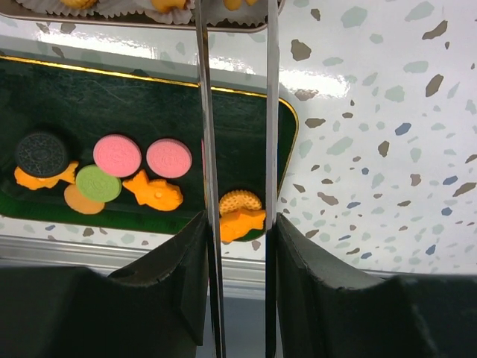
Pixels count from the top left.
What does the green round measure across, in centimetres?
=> Probably around 4.5 centimetres.
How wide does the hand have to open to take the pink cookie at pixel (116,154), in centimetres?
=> Just about 4.3 centimetres.
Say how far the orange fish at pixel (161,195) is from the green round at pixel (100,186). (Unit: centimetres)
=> approx 6.4 centimetres
